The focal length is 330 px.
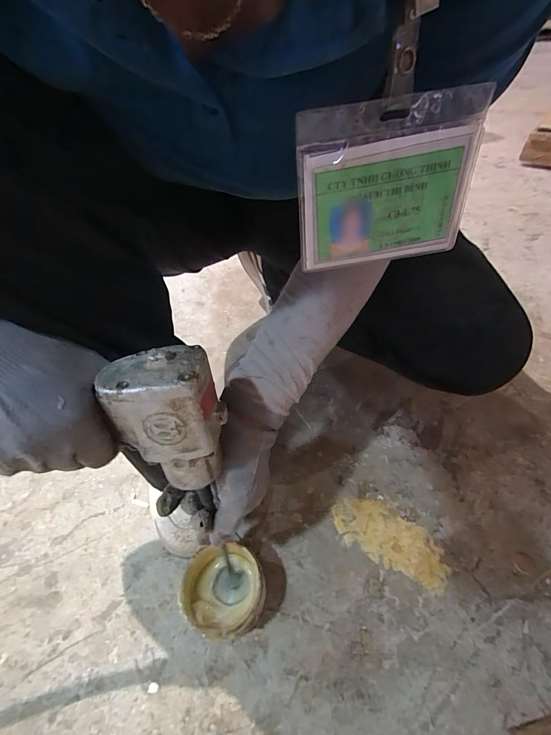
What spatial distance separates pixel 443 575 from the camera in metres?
0.364

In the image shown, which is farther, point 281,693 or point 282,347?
point 281,693

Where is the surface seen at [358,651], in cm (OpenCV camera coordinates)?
(8.2, 27.9, 32.6)

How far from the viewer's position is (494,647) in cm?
32.3

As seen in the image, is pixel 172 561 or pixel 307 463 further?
pixel 307 463

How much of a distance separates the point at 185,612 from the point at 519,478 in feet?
1.390

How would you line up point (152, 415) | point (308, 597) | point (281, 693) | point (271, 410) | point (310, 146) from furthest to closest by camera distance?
point (308, 597)
point (281, 693)
point (271, 410)
point (152, 415)
point (310, 146)

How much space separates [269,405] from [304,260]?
0.120 m

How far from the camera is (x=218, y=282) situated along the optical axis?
29.93 inches

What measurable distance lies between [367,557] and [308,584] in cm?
7.3

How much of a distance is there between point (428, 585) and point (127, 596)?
1.086ft

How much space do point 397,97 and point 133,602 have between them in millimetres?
489

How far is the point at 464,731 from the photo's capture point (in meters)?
0.288

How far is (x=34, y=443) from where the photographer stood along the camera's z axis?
18.5cm

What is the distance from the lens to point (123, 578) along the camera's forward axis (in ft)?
1.248

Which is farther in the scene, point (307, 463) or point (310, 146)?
point (307, 463)

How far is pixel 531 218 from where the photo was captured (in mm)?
872

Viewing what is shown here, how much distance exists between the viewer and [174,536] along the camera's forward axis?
1.215 ft

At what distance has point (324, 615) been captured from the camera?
347 mm

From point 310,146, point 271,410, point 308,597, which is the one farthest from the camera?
point 308,597

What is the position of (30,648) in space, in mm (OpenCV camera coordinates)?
(-256, 293, 345)

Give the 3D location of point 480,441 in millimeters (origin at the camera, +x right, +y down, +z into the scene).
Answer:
(289, 104, 467)

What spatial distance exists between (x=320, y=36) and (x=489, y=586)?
1.571ft
